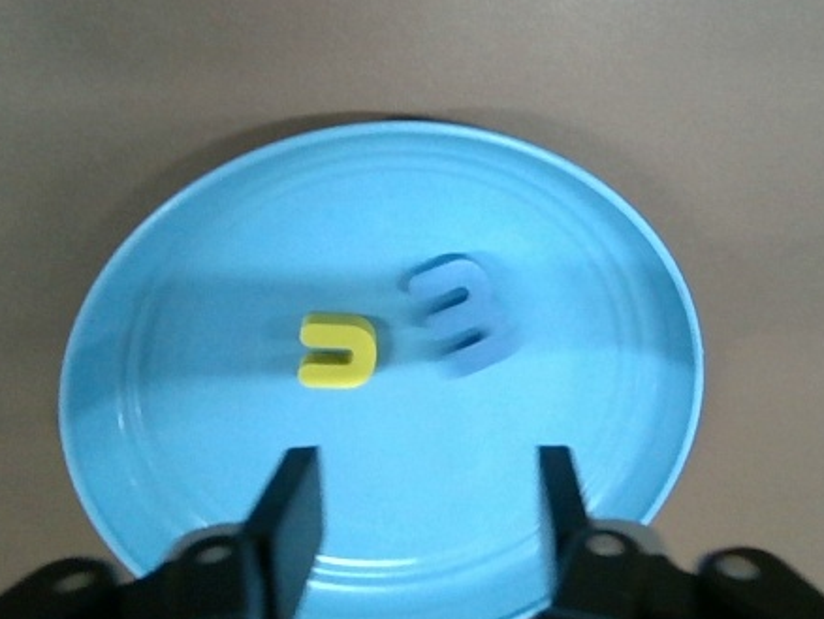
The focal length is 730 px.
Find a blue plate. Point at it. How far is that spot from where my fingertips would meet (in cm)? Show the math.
Where the fingertips would meet: at (428, 478), depth ≈ 16.4 cm
Blue plate: at (574, 350), depth ≈ 24.7 cm
Ahead = object depth − fingertip depth = 24.7 − 16.4 = 8.3 cm
Right of the fingertips ≈ 4.4 cm
Down from the fingertips ≈ -1.3 cm
Distance = √(ahead² + right² + down²) = √(8.3² + 4.4² + (-1.3)²) = 9.5 cm
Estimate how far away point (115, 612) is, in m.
0.106
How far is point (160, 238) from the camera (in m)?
0.201
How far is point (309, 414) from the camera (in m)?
0.243
